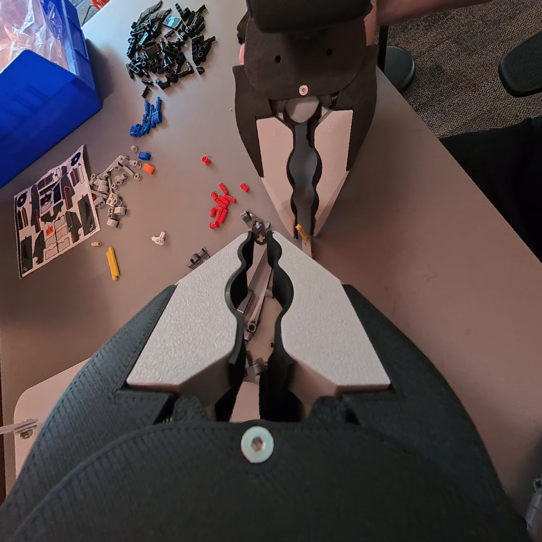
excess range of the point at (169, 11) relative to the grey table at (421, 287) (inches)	6
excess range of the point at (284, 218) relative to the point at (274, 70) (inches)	3
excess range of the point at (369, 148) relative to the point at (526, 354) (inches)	2
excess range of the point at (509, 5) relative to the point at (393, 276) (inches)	29
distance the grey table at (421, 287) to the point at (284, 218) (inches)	5
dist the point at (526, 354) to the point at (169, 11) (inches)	22
